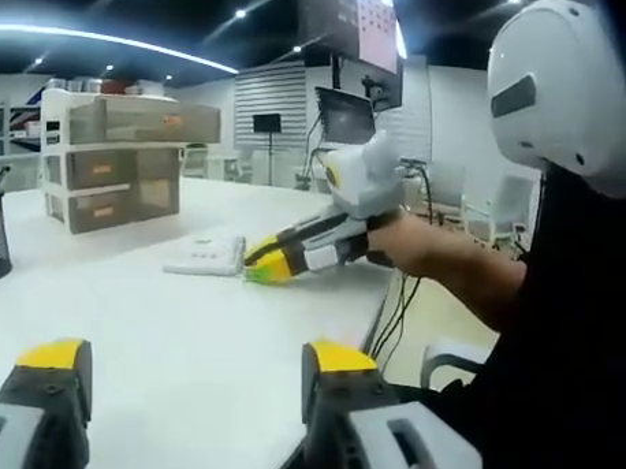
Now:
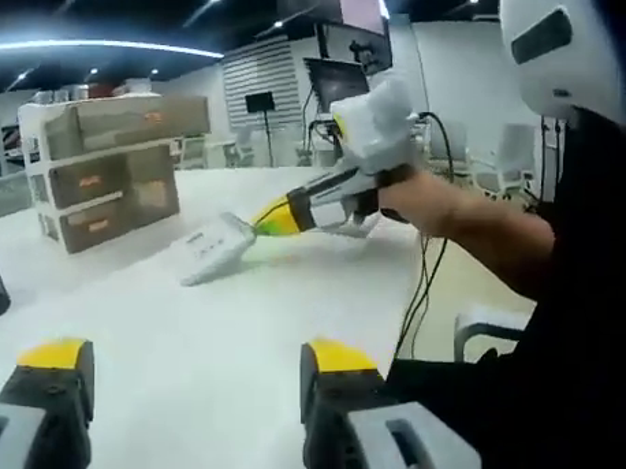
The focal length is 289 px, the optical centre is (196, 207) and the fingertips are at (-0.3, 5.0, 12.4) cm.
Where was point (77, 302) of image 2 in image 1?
[78, 279]
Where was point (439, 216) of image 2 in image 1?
[419, 255]
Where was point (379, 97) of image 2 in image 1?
[374, 149]
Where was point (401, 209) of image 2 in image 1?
[387, 250]
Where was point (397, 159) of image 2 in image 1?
[386, 206]
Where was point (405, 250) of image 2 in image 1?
[387, 274]
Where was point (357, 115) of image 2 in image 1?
[352, 165]
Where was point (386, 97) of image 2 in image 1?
[381, 150]
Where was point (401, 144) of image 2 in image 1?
[391, 193]
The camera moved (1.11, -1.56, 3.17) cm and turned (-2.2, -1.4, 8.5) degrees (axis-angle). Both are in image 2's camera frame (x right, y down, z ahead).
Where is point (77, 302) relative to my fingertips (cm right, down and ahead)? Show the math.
Same point in image 1: (78, 279)
Lens distortion: too large to triangulate
Depth: about 27.1 cm
Right of the camera: about -12.5 cm
Down from the camera: about 9.9 cm
From the fingertips = (right, down, depth) - fingertips = (-12.5, 9.9, 27.1) - (-0.3, 5.0, 12.4) = (-12.2, 4.9, 14.7) cm
Between the fingers? no
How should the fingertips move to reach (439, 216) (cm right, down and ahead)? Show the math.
Same point in image 1: (419, 255)
Lens distortion: too large to triangulate
Depth: about 19.7 cm
Right of the camera: about 22.5 cm
Down from the camera: about 0.8 cm
From the fingertips = (right, down, depth) - fingertips = (22.5, 0.8, 19.7) - (-0.3, 5.0, 12.4) = (22.8, -4.2, 7.3) cm
Between the fingers? no
